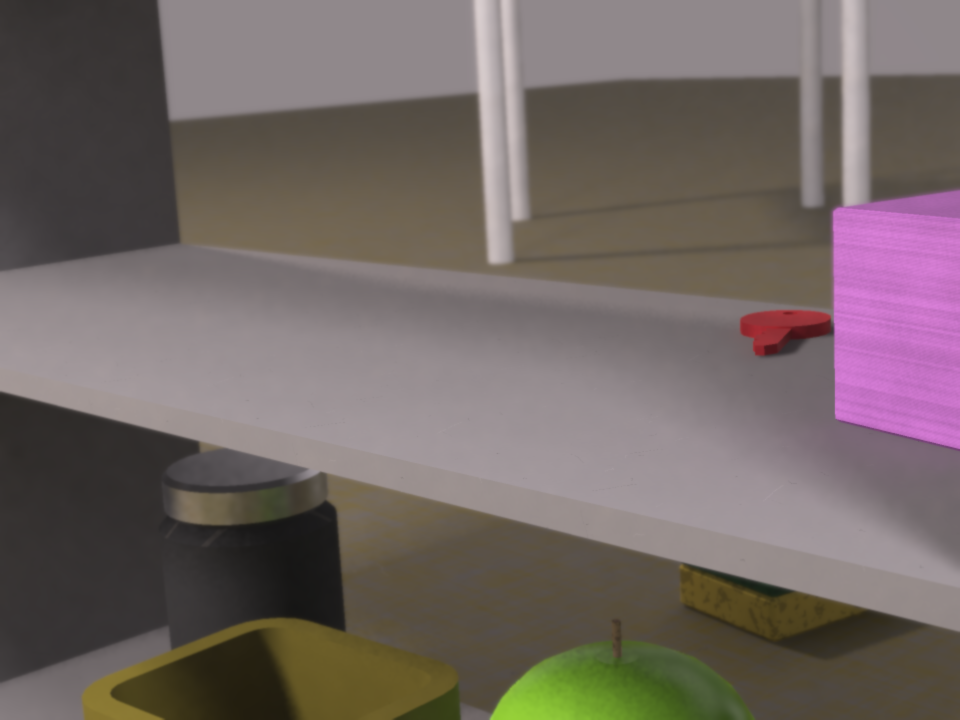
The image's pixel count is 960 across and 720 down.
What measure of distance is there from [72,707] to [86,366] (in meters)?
0.233

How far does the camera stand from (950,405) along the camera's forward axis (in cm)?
30.2

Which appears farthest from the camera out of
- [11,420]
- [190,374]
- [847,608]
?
[847,608]

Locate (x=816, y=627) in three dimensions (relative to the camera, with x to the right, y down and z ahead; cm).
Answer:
(13.9, 11.1, 66.9)

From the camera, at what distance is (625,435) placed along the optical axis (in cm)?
32.8

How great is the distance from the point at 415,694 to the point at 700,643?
0.774 ft

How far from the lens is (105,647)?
67.6cm

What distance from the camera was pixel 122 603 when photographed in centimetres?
68.0

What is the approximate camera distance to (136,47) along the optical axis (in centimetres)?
65.6

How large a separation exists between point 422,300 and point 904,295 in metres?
0.220

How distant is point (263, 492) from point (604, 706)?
166 millimetres

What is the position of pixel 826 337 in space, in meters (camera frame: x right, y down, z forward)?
(0.089, -0.006, 0.413)

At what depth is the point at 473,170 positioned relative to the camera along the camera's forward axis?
112.99 inches

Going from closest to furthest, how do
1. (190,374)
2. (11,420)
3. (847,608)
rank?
(190,374), (11,420), (847,608)

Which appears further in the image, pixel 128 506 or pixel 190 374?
pixel 128 506

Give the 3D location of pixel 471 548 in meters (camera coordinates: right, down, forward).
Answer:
(-0.004, 0.093, 0.798)

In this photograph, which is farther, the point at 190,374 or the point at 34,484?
the point at 34,484

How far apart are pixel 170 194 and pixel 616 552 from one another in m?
0.275

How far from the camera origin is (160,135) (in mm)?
668

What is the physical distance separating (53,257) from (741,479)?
0.414 m

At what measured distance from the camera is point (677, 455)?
12.24 inches

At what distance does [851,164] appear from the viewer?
1.692m
